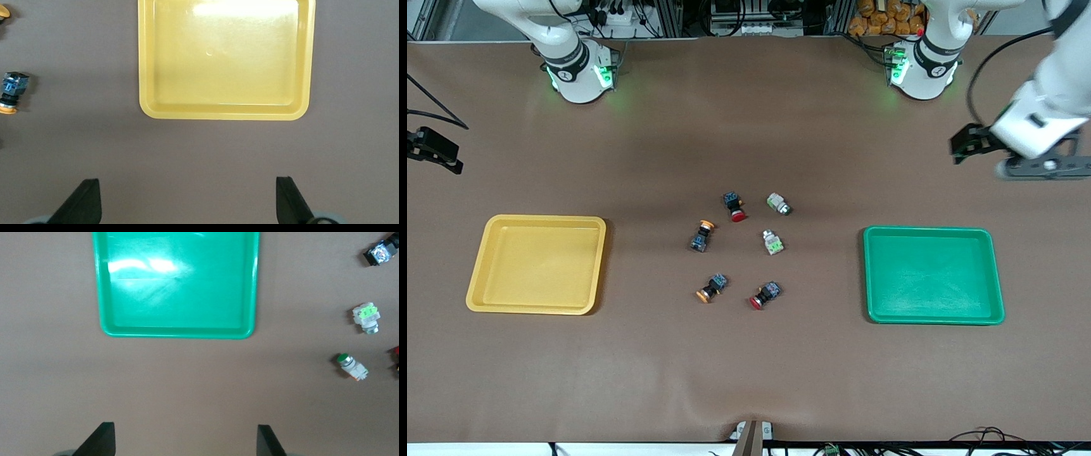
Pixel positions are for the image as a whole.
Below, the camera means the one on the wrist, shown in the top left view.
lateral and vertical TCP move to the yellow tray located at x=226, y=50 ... right by 2.0 inches and up by 2.2 inches
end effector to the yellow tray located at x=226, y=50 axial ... 17.3 inches
